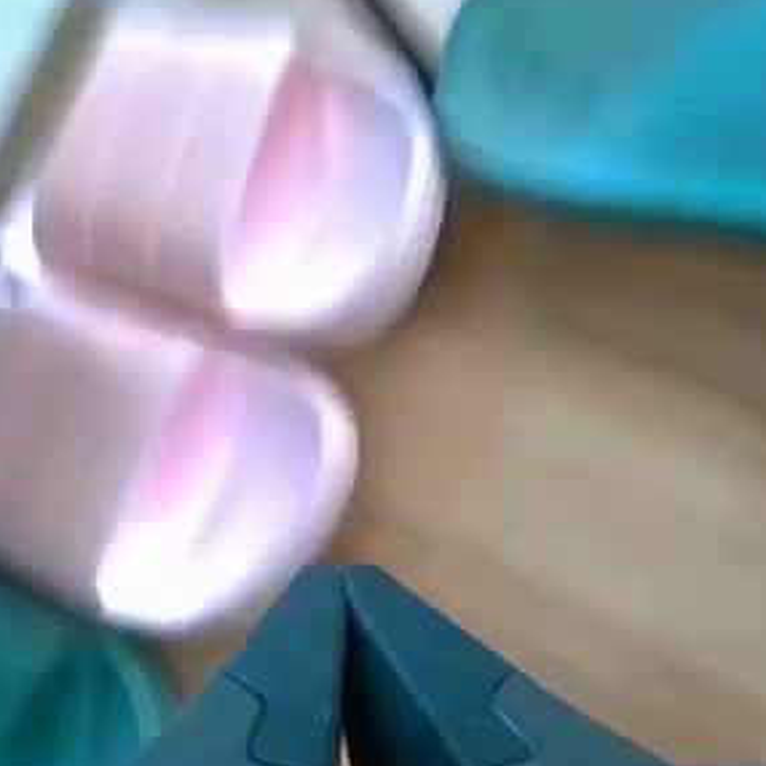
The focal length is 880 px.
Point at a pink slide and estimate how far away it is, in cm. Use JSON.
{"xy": [135, 445], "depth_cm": 27.0}
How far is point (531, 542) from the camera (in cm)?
24.2
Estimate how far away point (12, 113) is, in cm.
16.6
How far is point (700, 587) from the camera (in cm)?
21.6
